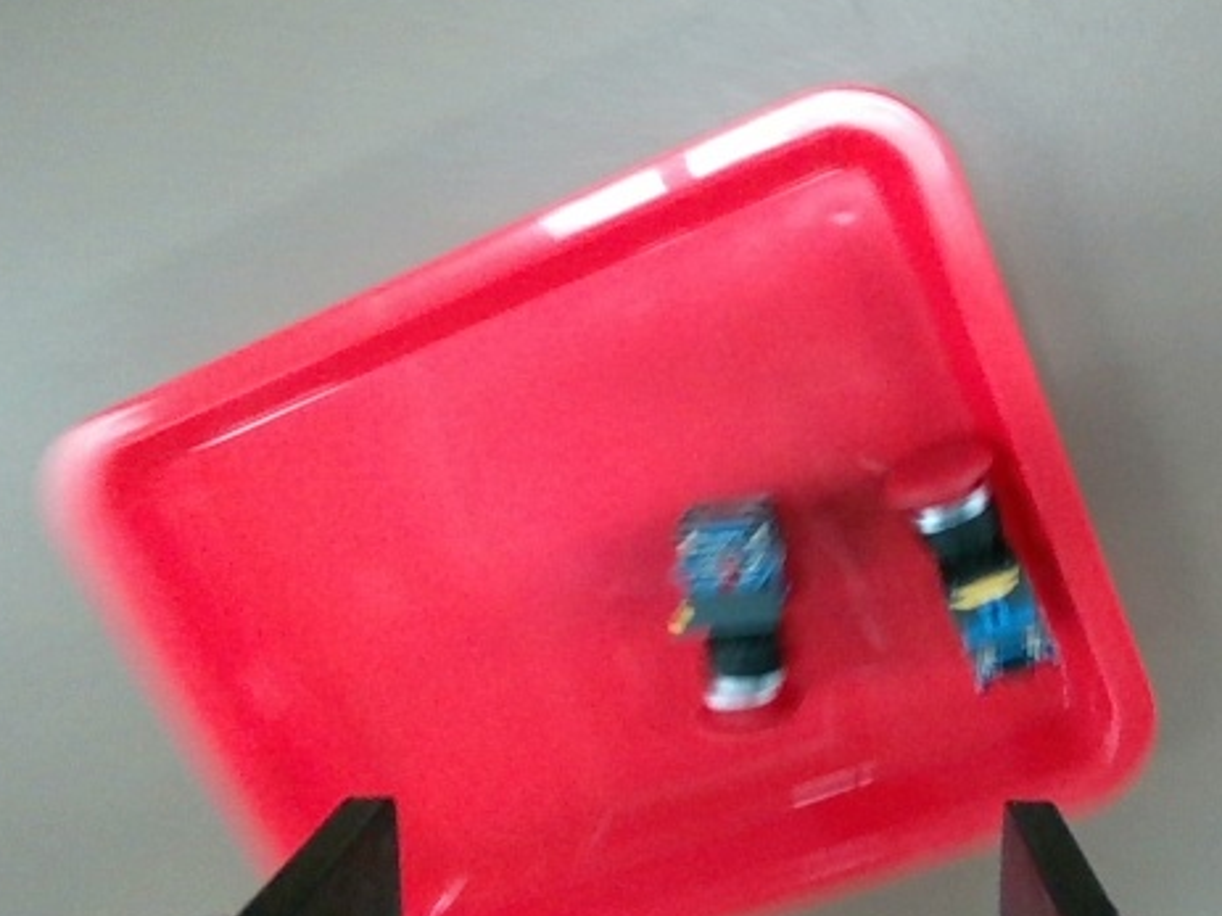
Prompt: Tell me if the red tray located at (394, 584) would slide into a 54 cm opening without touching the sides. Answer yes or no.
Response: Yes

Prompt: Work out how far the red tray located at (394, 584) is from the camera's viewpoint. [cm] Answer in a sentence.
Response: The distance from the camera to the red tray located at (394, 584) is 38.9 cm.

